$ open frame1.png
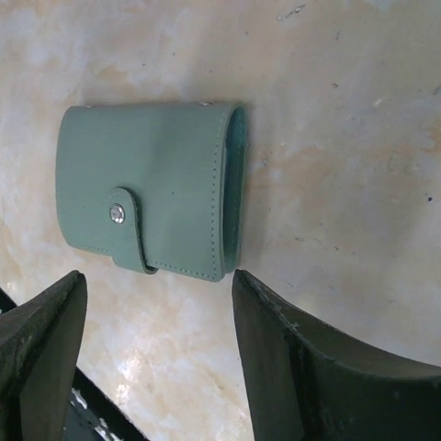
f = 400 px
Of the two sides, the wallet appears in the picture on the left.
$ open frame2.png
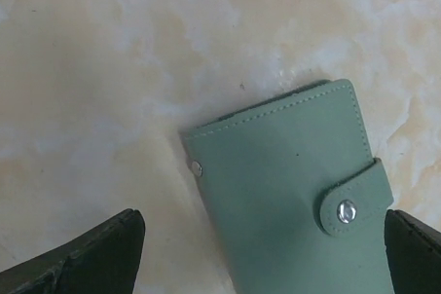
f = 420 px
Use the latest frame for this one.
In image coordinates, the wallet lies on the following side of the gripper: right.
